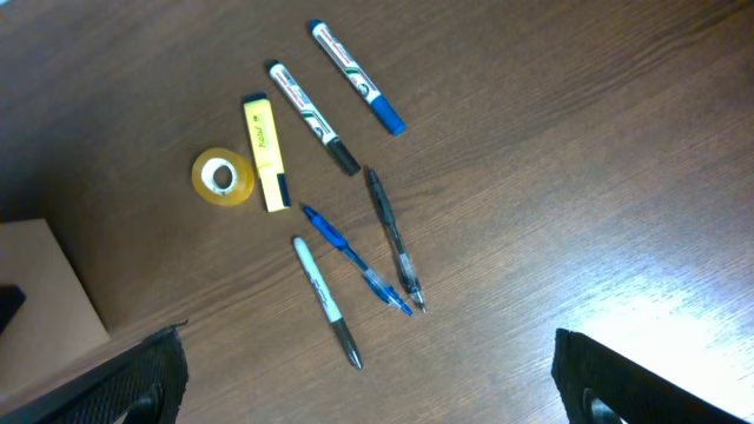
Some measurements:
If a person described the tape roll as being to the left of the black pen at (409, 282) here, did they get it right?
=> yes
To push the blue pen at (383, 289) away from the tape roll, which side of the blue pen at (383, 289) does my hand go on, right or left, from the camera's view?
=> left
